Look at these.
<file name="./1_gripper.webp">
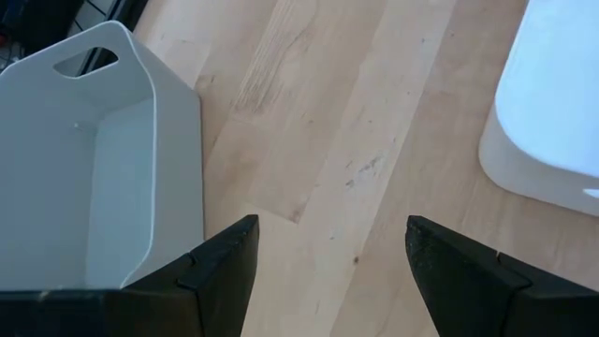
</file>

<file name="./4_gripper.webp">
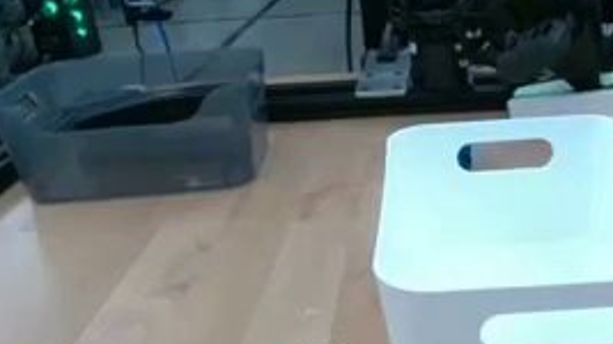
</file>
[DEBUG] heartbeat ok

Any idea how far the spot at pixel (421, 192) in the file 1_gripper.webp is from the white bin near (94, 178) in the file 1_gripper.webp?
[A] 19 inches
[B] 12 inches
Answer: B
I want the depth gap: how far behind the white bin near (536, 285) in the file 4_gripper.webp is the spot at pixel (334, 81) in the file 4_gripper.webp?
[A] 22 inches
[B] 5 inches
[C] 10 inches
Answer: A
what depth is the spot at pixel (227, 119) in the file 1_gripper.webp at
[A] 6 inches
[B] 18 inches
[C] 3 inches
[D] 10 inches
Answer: D
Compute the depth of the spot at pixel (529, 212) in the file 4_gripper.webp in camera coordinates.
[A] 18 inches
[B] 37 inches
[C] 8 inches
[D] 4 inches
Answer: A
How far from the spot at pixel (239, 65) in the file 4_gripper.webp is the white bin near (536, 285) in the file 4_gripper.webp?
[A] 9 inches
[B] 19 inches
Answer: B
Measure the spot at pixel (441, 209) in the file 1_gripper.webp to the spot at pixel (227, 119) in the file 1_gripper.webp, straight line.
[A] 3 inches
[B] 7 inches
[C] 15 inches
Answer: B
